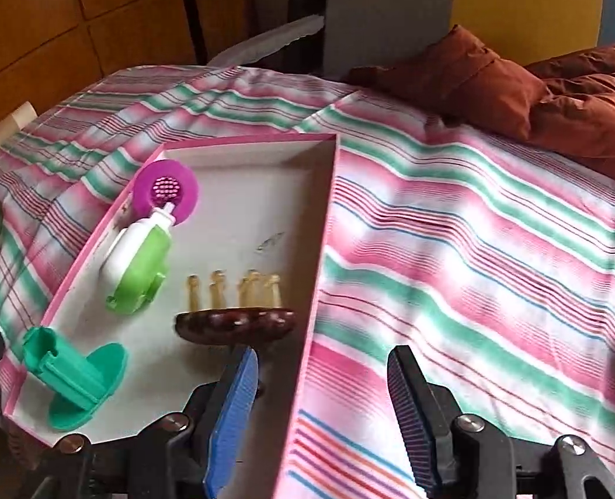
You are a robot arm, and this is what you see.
<question>what's the real distance the point at (196, 141) to the purple funnel-shaped toy at pixel (166, 195)</question>
<answer>They're about 8.3 cm apart.</answer>
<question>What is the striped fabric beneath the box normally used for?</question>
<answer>Covering a bed</answer>
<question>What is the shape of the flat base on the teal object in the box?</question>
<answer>The flat base is round, like a disc.</answer>
<question>Between the point at (595, 343) and the point at (384, 126), which is further from where the shot was taken?</question>
<answer>The more distant is the point at (384, 126).</answer>
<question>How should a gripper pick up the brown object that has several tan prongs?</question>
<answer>Grip it gently around its dark brown body, avoiding pressure on the thin prongs.</answer>
<question>What's the difference between how far the point at (196, 141) is and how far the striped bedspread at pixel (505, 248) is from the camera?</question>
<answer>9.5 cm more distance.</answer>
